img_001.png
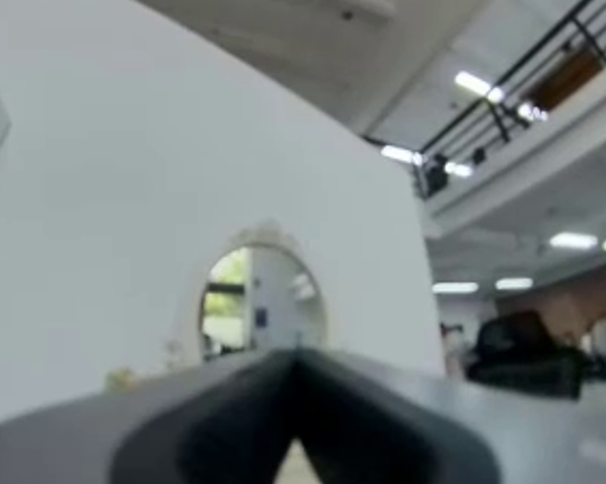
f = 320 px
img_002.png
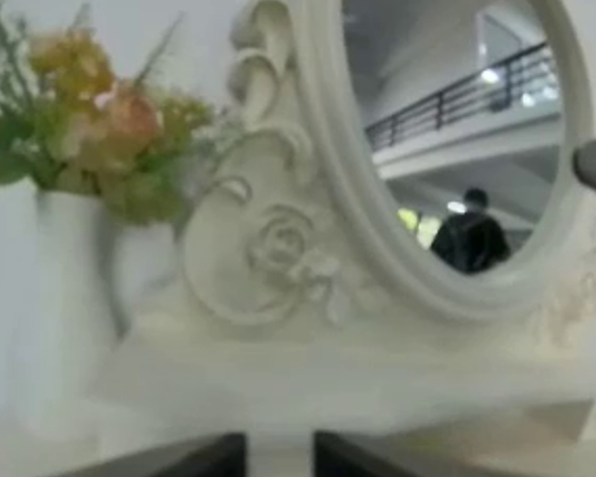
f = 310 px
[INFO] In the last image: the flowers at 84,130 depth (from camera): 16.3 cm
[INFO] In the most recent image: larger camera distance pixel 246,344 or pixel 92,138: Pixel 246,344
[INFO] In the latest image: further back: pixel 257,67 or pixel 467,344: Pixel 467,344
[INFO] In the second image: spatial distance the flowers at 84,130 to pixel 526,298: 49.4 cm
